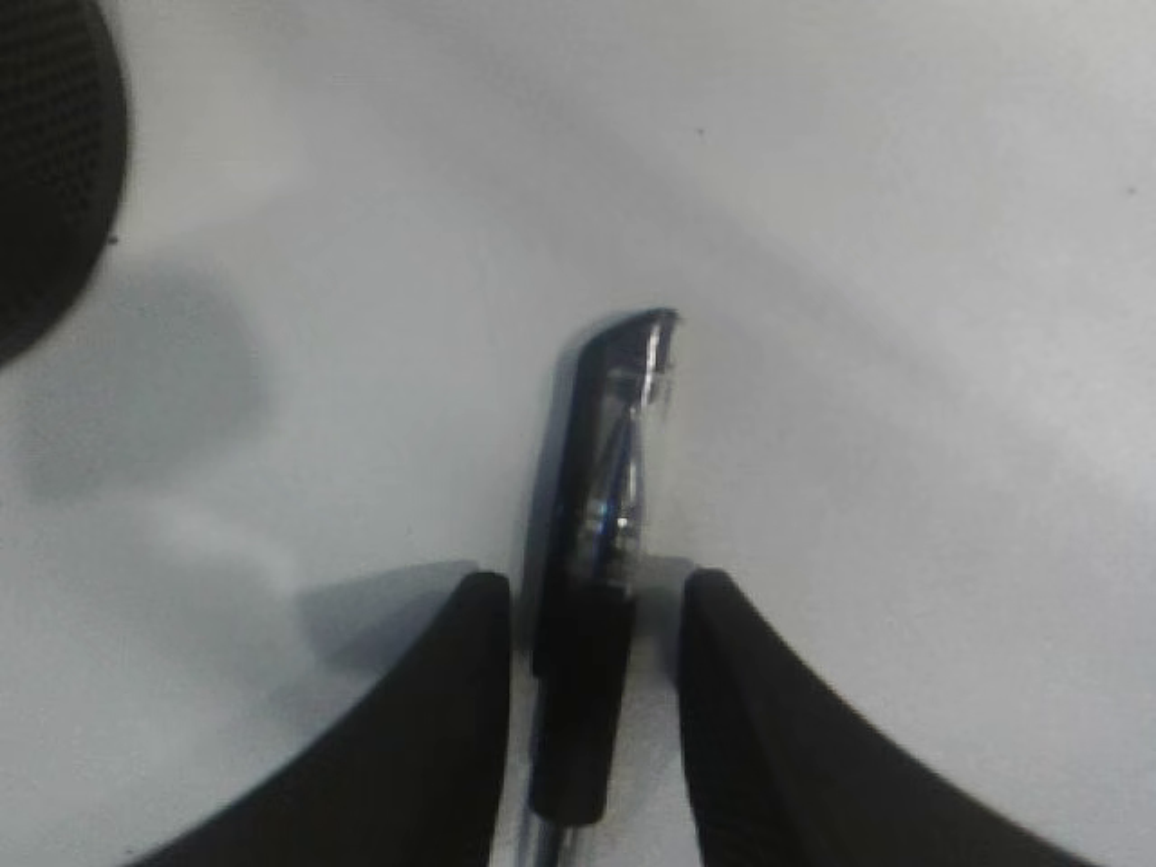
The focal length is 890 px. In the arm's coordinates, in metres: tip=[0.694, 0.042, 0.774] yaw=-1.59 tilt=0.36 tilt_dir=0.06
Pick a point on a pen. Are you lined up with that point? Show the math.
Pen: at (605, 544)
Where the gripper would land: (595, 637)
Error right in the image ~ 0.002 m
Error up in the image ~ 0.013 m
Image right, in the arm's axes = (cos(yaw), sin(yaw)) = (cos(-1.59), sin(-1.59)) = (-0.019, -1.000)
Image up, in the arm's axes = (-sin(yaw), cos(yaw)) = (1.000, -0.019)
Move = error right * image right + error up * image up = 0.002 * (-0.019, -1.000) + 0.013 * (1.000, -0.019) = (0.013, -0.002) m
Goal = tip + move = (0.694, 0.042) + (0.013, -0.002) = (0.707, 0.040) m
Length of the move = sqrt(0.013**2 + (-0.002)**2) = 0.013 m
Lined up (within 0.02 m)? 0.013 < 0.02, so yes
